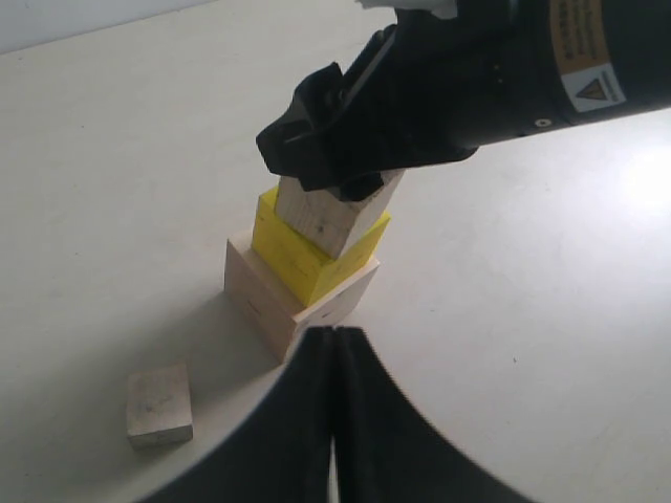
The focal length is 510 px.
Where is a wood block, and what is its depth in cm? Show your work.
Position in the image: (159, 419)
Opposite edges: (153, 370), (162, 444)
Apparent span = √((162 - 153)² + (444 - 370)²) = 75 px
Real span ≈ 4.9 cm
Distance = focal length · real span / apparent span = 510 · 4.9 / 75 = 33.3 cm
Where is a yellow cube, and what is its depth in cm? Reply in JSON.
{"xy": [304, 267], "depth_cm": 31.5}
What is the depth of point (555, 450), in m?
0.406
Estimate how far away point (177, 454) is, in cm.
35.4
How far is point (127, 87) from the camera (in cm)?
53.2
